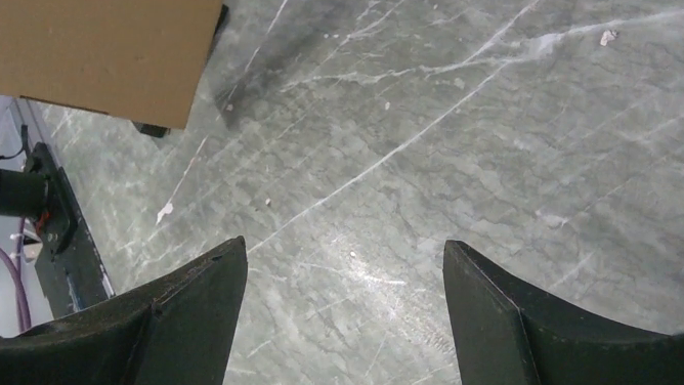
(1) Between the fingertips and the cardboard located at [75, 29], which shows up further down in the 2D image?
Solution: the fingertips
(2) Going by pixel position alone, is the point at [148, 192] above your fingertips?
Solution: yes
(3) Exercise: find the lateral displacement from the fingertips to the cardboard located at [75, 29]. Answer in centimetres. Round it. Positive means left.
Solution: 19
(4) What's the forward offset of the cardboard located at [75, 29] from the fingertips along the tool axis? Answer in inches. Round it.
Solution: 8
